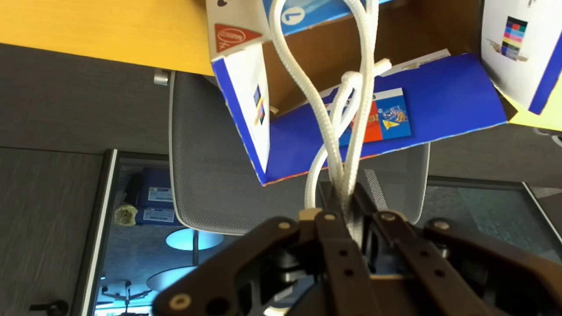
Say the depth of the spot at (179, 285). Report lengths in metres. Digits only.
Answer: 0.090
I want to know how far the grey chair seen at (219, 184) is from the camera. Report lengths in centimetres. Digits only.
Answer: 51.6
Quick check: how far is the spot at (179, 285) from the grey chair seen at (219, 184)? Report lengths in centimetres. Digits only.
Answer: 43.2
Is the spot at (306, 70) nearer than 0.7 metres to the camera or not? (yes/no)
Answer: Yes
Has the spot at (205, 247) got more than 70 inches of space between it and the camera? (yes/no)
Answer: Yes
